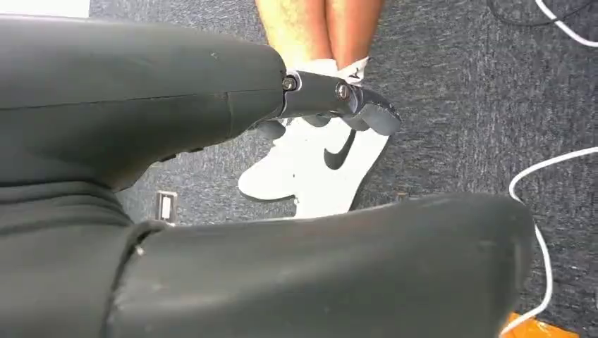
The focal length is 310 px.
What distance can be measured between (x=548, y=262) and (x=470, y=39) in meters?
0.344

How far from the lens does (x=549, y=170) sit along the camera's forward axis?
414 millimetres

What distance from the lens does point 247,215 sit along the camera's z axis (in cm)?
77.3

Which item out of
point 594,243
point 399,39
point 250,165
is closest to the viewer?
point 594,243

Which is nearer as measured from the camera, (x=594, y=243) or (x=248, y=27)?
(x=594, y=243)

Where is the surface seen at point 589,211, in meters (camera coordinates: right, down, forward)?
(0.376, 0.052, 0.391)

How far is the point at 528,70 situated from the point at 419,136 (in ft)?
0.567

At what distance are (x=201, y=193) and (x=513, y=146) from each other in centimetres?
72.6

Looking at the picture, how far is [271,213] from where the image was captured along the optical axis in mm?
735

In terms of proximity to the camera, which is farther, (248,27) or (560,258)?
(248,27)

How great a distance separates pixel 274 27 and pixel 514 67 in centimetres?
35.4

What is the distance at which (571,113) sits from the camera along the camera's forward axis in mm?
409

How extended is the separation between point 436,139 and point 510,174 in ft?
0.378

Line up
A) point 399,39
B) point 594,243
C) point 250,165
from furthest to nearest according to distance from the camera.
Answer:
1. point 250,165
2. point 399,39
3. point 594,243

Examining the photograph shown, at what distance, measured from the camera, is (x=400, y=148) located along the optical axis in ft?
1.714

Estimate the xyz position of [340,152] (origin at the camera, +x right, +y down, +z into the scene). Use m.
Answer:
(0.056, -0.025, 0.405)

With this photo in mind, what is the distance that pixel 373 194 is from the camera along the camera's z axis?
54.0 cm

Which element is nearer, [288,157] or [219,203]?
[288,157]

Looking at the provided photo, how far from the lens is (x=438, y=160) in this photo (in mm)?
488

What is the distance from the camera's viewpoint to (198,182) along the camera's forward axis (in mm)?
869

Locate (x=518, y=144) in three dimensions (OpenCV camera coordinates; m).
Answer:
(0.317, -0.039, 0.436)

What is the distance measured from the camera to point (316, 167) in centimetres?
41.4

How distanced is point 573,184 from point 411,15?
357 millimetres
